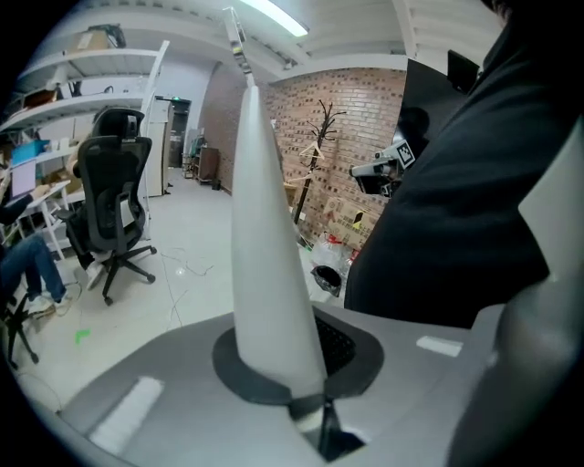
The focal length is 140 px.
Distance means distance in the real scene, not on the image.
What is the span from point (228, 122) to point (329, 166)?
3172 millimetres

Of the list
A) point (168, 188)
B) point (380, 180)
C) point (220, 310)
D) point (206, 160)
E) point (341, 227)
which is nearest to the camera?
point (380, 180)

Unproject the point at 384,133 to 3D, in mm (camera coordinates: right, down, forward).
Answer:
(890, -958, 995)

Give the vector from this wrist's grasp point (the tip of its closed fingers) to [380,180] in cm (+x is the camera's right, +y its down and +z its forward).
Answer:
(23.7, -20.0, 21.4)

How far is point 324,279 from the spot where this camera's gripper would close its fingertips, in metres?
0.94

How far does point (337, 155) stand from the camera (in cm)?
135.5

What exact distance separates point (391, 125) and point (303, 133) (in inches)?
41.93

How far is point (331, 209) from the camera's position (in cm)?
109.4

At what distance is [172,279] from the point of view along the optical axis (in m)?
0.83

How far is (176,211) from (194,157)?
2810 millimetres

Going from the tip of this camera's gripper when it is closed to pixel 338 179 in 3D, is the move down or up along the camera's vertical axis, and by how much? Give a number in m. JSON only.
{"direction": "up", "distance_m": 0.647}

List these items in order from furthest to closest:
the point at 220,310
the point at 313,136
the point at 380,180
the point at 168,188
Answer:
the point at 168,188 > the point at 313,136 > the point at 220,310 > the point at 380,180

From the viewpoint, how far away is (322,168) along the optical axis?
149.4 centimetres

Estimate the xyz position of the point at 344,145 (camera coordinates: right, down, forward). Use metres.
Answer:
(0.571, -0.951, 1.281)

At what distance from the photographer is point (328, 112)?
108.8cm

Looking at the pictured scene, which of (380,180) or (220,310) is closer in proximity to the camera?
(380,180)

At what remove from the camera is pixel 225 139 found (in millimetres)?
2880

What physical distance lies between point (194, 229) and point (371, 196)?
6.576 feet

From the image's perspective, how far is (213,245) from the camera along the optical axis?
1.35m

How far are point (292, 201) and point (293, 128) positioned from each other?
1.05 m

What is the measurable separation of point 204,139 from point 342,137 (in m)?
4.69

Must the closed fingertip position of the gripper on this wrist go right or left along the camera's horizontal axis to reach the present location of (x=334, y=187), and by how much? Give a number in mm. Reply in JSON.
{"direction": "right", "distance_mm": 468}

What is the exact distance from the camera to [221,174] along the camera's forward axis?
3145mm

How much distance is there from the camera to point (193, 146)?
11.126ft

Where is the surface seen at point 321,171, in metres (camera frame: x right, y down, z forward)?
(0.354, -0.733, 1.507)

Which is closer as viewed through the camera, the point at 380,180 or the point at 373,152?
the point at 380,180
